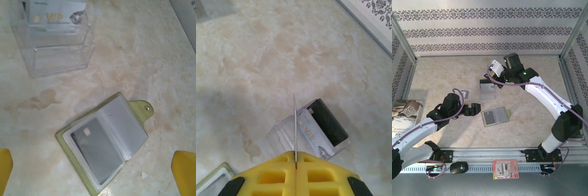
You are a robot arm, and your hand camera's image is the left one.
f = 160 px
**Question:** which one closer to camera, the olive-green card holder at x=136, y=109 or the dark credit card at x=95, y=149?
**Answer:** the dark credit card

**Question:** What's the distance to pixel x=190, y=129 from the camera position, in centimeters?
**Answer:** 41.3 cm

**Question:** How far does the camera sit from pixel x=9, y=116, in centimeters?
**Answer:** 20.0 cm

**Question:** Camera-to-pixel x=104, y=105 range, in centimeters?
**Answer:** 28.4 cm

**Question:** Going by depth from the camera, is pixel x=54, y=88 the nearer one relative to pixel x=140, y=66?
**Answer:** yes

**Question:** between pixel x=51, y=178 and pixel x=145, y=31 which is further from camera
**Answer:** pixel x=145, y=31

